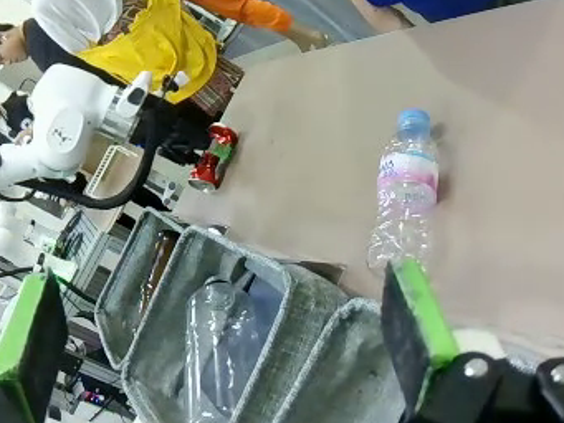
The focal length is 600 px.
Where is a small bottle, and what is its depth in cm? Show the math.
Position in the image: (404, 185)
Endpoints: (377, 186), (437, 193)
Size in pixels = √((437 − 377)² + (193 − 186)²) = 60 px
True size ≈ 5.3 cm
Distance from the camera = focal length × true size / size in pixels = 600 × 5.3 / 60 = 53.0 cm
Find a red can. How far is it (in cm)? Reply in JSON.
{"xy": [214, 157], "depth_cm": 105.1}
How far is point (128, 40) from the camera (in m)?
2.526
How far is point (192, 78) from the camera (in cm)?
264.6
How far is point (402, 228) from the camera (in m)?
0.480
